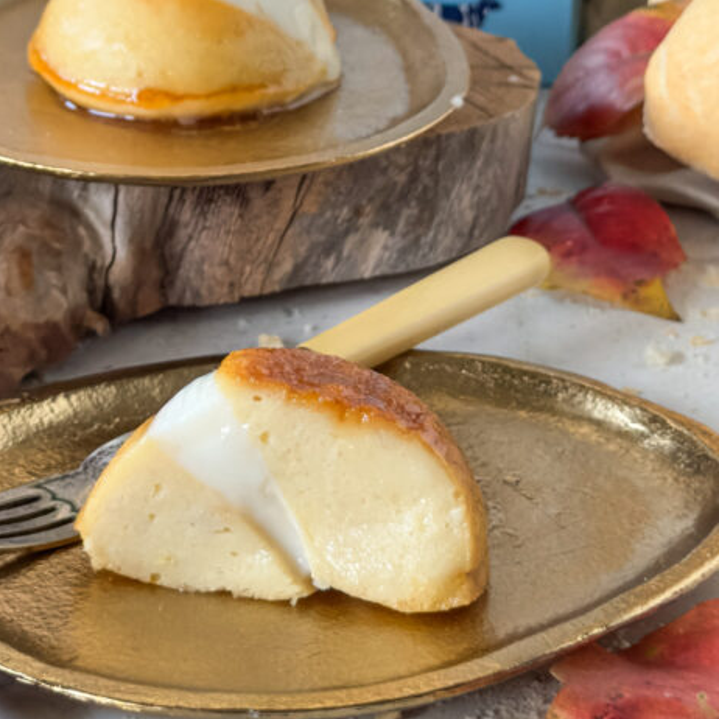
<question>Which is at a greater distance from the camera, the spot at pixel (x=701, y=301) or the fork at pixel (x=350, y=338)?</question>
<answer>The spot at pixel (x=701, y=301) is further.</answer>
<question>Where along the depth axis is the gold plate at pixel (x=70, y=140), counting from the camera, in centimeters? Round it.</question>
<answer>I'd say 65 centimeters.</answer>
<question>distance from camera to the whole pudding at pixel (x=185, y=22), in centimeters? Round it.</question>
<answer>66 centimeters, roughly.</answer>
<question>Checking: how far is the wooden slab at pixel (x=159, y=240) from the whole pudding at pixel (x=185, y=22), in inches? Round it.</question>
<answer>Around 2 inches.</answer>
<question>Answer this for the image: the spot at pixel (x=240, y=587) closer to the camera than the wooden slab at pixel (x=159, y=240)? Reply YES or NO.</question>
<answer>YES.</answer>
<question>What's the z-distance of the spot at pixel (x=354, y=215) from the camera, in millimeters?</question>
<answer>I'd estimate 689 millimeters.</answer>
